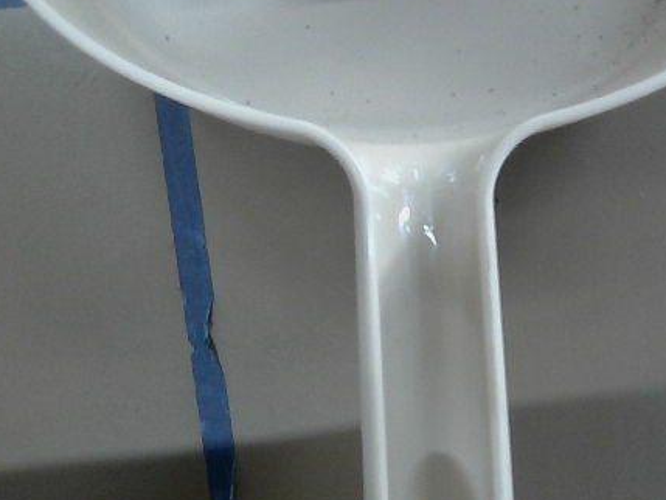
The dustpan handle located at x=429, y=375 appears at a camera distance of 157 millimeters.
Between the spot at pixel x=536, y=19 and the spot at pixel x=395, y=468, the one lying at greater depth is the spot at pixel x=536, y=19.
The camera depth at the spot at pixel x=475, y=302 is 156 millimeters.
